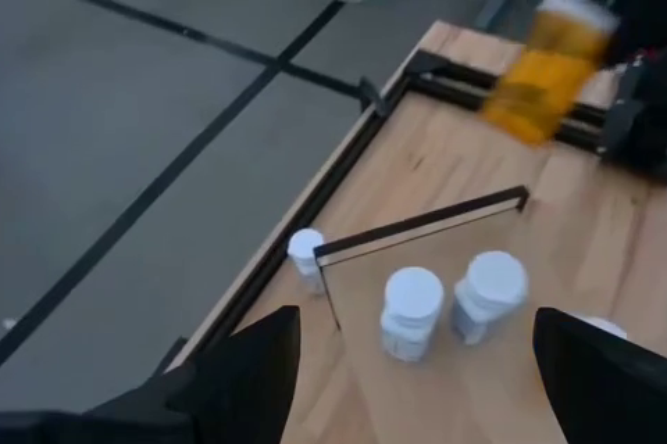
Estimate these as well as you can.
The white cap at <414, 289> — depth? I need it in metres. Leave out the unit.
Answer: 0.305
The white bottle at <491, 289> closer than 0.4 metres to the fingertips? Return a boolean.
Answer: True
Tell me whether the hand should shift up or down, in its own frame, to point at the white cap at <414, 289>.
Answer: down
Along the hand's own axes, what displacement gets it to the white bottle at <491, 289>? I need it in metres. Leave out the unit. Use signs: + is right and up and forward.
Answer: (0.058, -0.067, 0.173)
